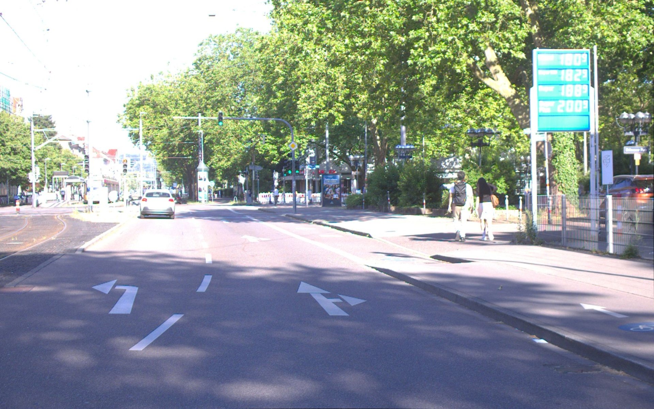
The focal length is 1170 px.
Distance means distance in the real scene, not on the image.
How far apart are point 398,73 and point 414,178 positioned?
8.77 metres

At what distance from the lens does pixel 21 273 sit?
712 inches

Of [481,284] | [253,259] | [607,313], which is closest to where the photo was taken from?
[607,313]

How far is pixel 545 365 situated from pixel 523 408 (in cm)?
212

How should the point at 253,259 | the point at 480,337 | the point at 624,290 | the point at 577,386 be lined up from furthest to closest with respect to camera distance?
1. the point at 253,259
2. the point at 624,290
3. the point at 480,337
4. the point at 577,386

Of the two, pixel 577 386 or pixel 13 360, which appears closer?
pixel 577 386

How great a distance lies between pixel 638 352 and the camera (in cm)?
991

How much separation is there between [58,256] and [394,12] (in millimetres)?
21811

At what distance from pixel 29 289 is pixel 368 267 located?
6790 millimetres

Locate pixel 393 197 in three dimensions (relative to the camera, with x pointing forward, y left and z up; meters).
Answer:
(63.19, -3.70, 0.18)

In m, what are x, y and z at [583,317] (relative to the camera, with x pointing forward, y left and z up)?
(12.20, -2.70, -1.22)

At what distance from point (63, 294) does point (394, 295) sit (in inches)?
171

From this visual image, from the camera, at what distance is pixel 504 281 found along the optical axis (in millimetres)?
16401

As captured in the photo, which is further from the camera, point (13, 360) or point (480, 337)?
point (480, 337)

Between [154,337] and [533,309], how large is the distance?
14.6 feet

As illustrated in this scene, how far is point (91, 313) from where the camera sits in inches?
510

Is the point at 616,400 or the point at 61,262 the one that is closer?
the point at 616,400

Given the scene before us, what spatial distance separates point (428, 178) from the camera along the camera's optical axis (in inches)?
2226

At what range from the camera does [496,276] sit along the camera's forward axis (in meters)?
17.1

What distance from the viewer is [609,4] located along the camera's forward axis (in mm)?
39909

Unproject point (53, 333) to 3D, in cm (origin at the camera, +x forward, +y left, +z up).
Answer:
(1125, 261, -128)

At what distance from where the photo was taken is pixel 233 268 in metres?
19.7

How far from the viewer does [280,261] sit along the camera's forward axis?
2163 cm
